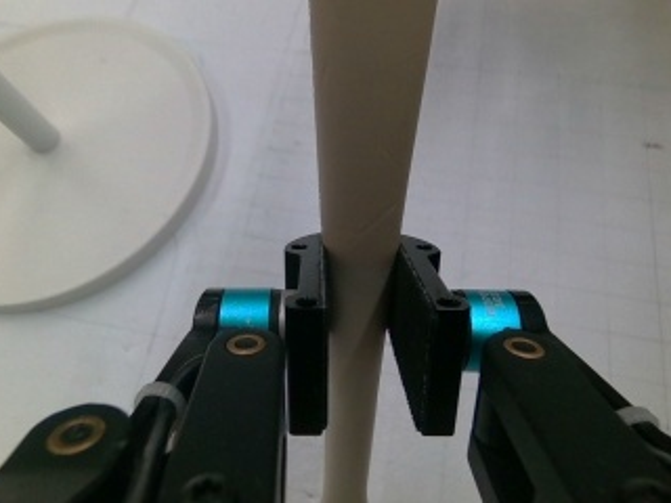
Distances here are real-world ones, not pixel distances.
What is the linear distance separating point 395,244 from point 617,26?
0.309m

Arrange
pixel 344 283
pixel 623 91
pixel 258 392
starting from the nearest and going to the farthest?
pixel 258 392 < pixel 344 283 < pixel 623 91

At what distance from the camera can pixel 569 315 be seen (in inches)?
9.04

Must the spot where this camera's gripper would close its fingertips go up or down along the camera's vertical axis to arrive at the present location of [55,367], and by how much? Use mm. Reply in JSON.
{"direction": "down", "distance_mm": 52}

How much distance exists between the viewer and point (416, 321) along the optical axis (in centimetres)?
8.0

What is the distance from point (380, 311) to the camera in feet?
0.312

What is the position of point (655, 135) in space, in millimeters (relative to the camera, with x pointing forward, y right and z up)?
(269, 184, 67)

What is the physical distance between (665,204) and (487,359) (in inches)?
9.59

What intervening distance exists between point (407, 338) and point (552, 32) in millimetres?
298

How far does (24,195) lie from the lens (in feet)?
0.832

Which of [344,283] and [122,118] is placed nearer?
[344,283]

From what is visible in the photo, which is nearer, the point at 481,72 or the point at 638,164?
the point at 638,164

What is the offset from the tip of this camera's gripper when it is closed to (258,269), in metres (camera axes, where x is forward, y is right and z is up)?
(0.130, -0.046, -0.002)

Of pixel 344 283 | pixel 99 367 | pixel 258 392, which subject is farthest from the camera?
pixel 99 367

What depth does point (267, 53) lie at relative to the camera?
0.303 m

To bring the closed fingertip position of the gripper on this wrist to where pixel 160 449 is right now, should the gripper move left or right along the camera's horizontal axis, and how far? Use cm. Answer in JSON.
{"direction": "left", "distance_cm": 2.6}

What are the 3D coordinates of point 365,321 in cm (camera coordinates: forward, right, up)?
(9.4, 0.6, -1.4)

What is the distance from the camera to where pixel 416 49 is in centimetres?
6.6

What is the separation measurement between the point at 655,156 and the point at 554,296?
0.355 feet

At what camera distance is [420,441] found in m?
0.209

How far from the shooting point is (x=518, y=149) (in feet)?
0.880

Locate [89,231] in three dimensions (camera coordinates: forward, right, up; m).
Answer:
(0.243, -0.136, 0.011)

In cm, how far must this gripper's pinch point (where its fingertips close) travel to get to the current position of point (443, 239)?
14.4

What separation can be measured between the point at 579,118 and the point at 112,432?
11.76 inches

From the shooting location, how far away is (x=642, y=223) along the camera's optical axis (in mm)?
248

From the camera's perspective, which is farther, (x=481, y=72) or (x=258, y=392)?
(x=481, y=72)

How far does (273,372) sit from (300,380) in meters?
0.015
